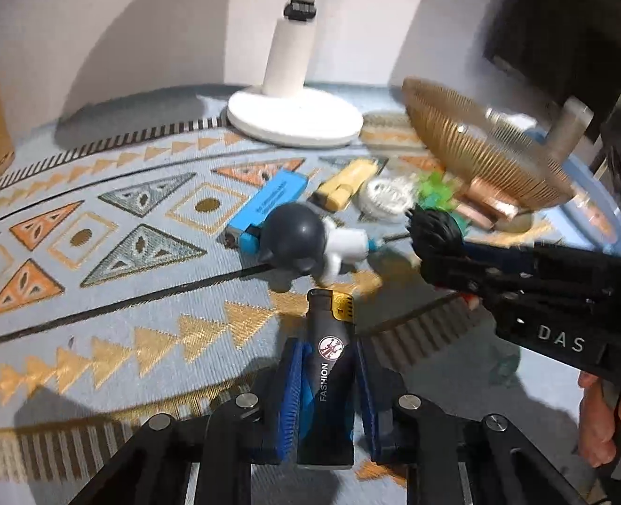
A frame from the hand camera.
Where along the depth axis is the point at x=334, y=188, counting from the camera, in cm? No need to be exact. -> 22
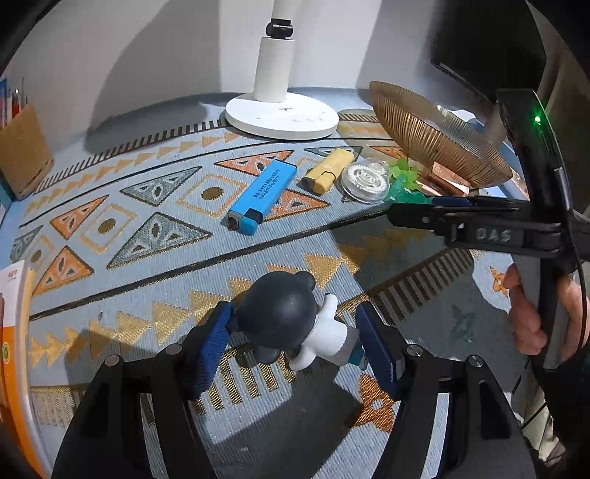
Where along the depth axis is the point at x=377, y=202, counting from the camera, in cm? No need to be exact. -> 20
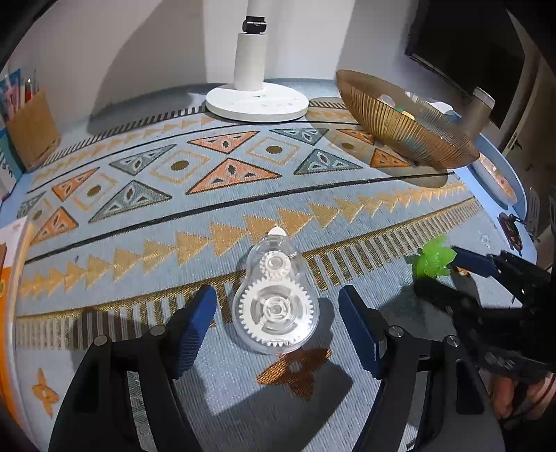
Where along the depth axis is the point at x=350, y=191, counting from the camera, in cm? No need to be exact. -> 19
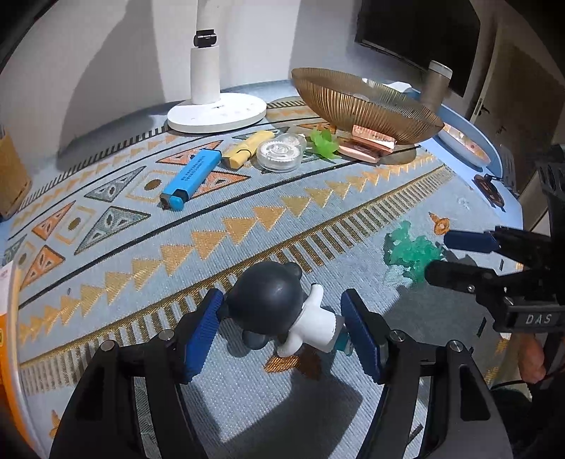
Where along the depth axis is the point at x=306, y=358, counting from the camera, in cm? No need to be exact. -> 11
